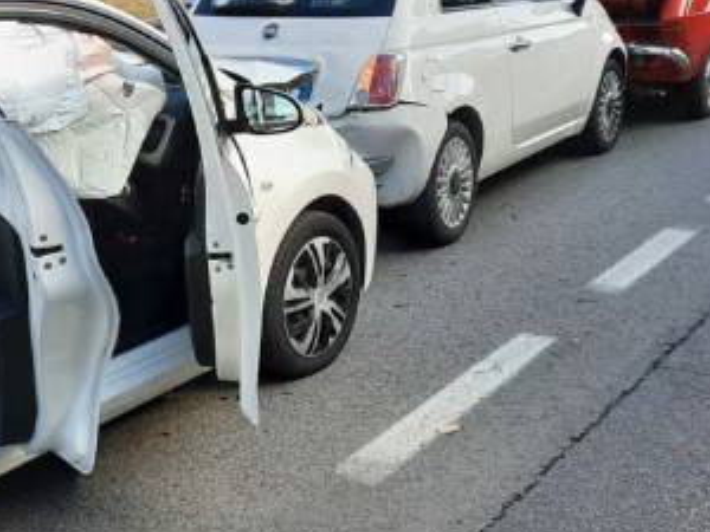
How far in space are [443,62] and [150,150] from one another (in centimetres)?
265

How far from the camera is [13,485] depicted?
4.02 metres

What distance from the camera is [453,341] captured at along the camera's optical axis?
17.5 ft

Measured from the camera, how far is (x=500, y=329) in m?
5.45

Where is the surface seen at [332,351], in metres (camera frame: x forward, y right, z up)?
(4.99, -0.09, -0.33)

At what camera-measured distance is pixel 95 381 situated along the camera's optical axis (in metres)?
3.54

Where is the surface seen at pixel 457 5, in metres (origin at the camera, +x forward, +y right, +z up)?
(6.75, 0.53, 1.37)

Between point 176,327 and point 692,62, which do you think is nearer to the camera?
point 176,327

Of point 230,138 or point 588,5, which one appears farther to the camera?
point 588,5

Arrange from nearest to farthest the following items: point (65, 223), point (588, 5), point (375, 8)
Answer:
1. point (65, 223)
2. point (375, 8)
3. point (588, 5)

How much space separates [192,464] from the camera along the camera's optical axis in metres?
4.19

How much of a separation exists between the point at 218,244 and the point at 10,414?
804 millimetres

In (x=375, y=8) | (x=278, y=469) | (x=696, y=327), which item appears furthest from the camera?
(x=375, y=8)

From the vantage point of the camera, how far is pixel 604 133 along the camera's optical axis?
871cm

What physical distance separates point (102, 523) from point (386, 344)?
1800mm

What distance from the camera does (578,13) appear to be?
801 centimetres

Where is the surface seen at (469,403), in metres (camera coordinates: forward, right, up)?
(4.68, 0.41, -0.49)

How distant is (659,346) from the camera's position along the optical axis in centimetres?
522

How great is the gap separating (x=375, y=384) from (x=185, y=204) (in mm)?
1080

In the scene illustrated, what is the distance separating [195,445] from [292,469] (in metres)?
0.39

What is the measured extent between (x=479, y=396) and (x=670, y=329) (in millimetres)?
1090

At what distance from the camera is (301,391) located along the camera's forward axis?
15.7 feet

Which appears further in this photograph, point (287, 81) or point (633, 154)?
point (633, 154)
